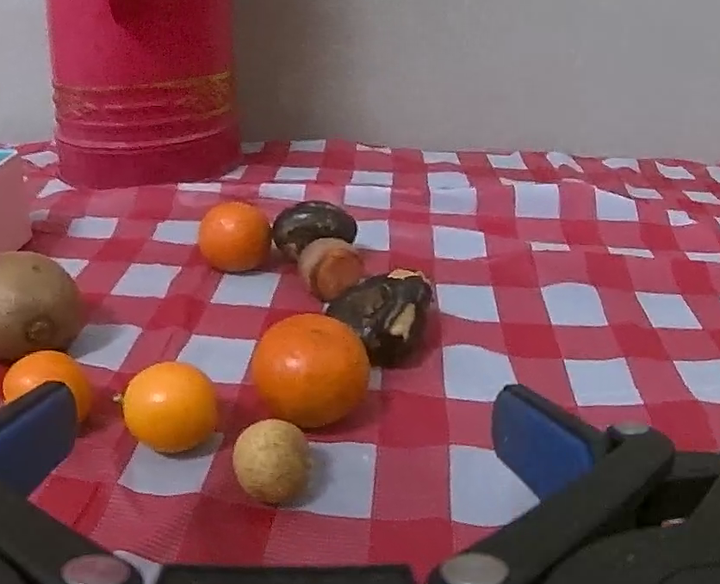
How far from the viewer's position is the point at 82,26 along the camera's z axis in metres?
0.39

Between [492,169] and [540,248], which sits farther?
[492,169]

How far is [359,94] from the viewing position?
0.56 meters

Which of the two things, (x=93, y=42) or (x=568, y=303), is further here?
(x=93, y=42)

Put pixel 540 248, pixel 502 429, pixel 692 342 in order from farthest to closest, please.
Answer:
1. pixel 540 248
2. pixel 692 342
3. pixel 502 429

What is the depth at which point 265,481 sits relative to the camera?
0.19 meters

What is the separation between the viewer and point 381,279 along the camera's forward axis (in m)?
0.28

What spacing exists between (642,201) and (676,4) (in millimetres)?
236

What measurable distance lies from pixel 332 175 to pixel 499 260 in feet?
0.59

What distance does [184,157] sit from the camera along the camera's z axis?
449 millimetres

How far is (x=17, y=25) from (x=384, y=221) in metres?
0.44

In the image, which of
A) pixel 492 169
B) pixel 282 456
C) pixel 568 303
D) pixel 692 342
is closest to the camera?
pixel 282 456

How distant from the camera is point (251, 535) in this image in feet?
0.63

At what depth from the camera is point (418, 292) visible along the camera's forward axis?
0.892 feet

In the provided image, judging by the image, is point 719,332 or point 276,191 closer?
point 719,332

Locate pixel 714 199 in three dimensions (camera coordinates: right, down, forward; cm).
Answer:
(29.8, -7.0, 47.4)

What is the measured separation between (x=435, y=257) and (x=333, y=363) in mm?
158

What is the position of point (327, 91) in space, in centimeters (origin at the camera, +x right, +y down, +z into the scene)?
(-2.7, -18.1, 56.0)

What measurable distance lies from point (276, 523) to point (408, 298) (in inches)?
4.44

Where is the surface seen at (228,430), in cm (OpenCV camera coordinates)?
(-4.9, 5.3, 23.6)

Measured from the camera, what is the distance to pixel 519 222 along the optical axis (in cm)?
40.6

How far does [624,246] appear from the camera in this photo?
390mm

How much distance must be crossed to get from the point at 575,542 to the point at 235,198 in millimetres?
384
